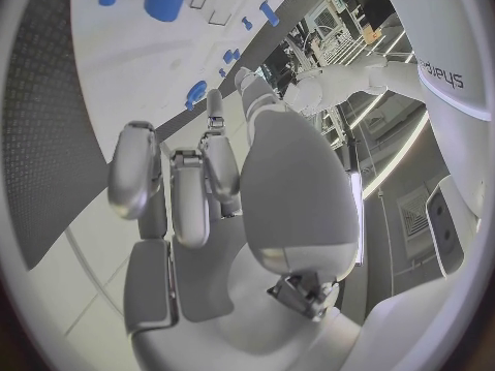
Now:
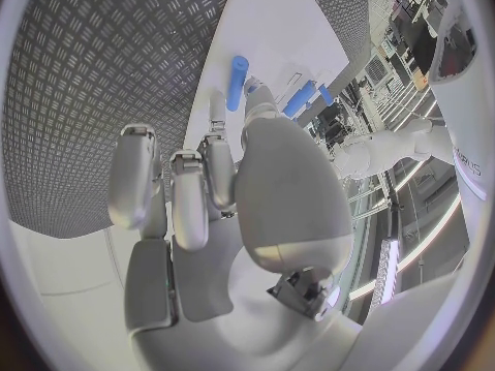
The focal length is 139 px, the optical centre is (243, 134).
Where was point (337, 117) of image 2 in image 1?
[287, 64]
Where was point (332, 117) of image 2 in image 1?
[282, 65]
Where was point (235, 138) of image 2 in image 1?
[157, 69]
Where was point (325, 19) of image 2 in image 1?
out of view
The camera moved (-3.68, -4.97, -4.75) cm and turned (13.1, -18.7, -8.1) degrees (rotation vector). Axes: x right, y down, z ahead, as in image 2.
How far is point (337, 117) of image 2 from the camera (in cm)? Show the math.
In image 1: (287, 64)
Lens distortion: too large to triangulate
Estimated depth ~ 150.5 cm
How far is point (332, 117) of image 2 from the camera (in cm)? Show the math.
In image 1: (282, 65)
Lens distortion: too large to triangulate
Estimated depth ~ 157.0 cm
